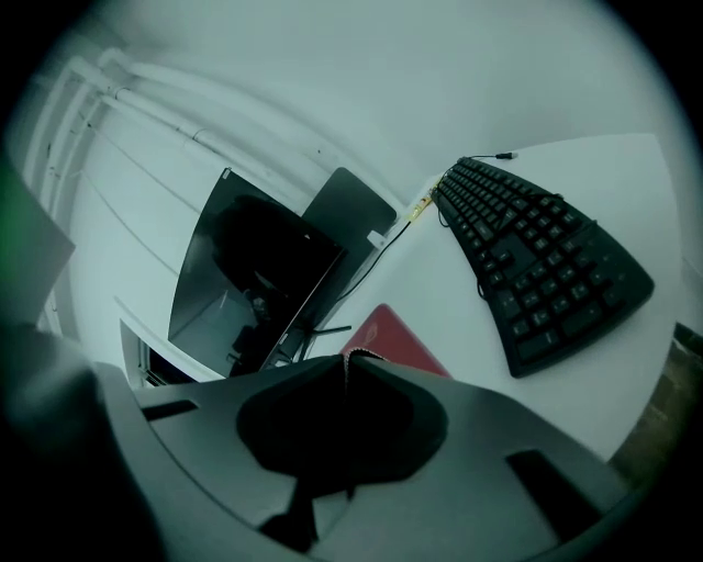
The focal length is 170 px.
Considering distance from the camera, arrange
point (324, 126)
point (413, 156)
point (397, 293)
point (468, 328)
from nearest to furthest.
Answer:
point (468, 328)
point (397, 293)
point (324, 126)
point (413, 156)

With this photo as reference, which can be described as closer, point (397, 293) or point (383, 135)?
point (397, 293)

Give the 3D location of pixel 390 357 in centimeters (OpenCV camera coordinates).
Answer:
(6.6, 12.8, 24.8)

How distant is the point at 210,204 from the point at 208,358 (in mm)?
507

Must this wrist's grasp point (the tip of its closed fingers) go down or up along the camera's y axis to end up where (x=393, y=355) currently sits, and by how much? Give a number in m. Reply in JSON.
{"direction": "down", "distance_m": 0.070}

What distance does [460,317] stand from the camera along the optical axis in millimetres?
187

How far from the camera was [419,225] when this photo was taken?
410 millimetres

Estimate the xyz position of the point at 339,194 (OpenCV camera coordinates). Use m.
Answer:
(-0.028, -0.248, 0.470)

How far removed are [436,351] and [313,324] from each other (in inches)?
18.11

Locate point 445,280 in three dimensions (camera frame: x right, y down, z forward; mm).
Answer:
(154, 5, 244)

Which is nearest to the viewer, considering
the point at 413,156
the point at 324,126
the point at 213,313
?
the point at 213,313

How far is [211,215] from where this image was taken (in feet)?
1.083

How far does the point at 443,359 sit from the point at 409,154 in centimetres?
70.3

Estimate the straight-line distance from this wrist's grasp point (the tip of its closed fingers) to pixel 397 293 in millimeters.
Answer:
250

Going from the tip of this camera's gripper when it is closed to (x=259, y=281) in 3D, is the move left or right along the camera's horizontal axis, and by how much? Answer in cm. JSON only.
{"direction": "left", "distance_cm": 22.4}

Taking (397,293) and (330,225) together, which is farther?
(330,225)

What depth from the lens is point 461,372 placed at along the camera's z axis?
0.482 ft

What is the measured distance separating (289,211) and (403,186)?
17.92 inches

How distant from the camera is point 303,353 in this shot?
531 millimetres

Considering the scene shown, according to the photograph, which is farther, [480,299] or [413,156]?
[413,156]

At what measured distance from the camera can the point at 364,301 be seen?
0.428 metres

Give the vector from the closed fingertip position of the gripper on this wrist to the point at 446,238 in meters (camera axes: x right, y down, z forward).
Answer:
(0.196, -0.128, 0.187)

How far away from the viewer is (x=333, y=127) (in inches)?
19.13

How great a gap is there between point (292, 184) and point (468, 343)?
0.632 metres

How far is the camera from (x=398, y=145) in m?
0.533

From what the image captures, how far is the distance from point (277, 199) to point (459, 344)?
60.6cm

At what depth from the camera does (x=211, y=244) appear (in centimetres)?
35.1
